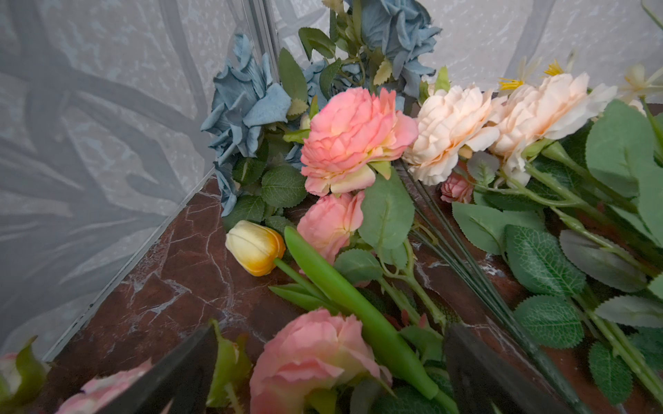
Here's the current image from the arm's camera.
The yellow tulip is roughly 0.040 meters across.
